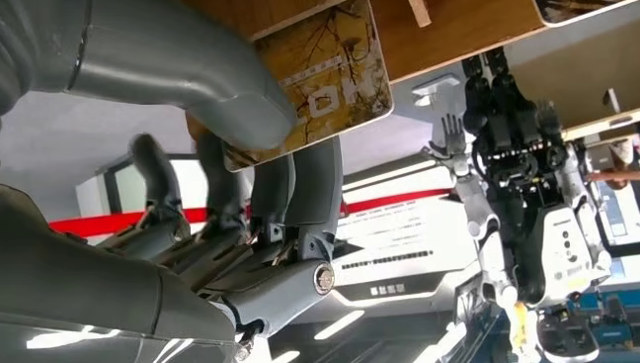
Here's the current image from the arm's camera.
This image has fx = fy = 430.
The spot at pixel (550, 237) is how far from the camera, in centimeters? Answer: 180.4 centimeters
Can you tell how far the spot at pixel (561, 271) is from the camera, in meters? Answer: 1.794 meters
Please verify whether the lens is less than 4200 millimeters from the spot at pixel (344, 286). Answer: No
